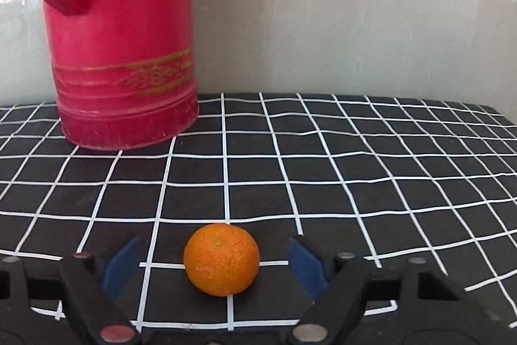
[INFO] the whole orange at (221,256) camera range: 0.150m
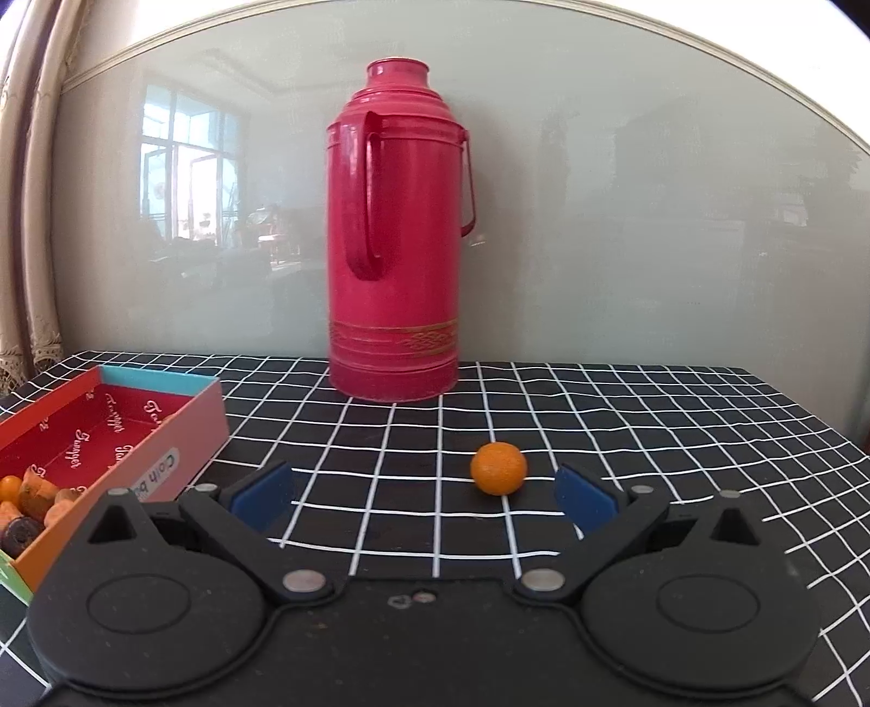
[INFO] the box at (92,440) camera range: 0.286m
